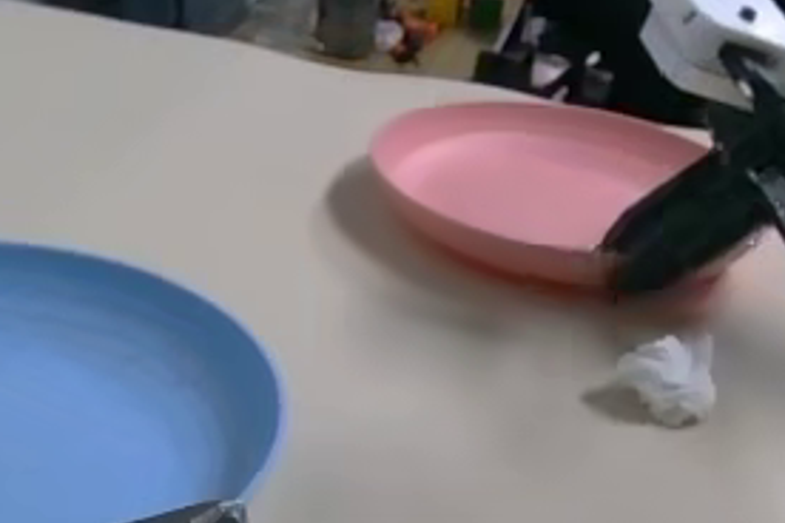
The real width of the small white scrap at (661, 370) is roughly four centimetres.
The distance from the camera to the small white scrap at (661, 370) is forty-two centimetres.
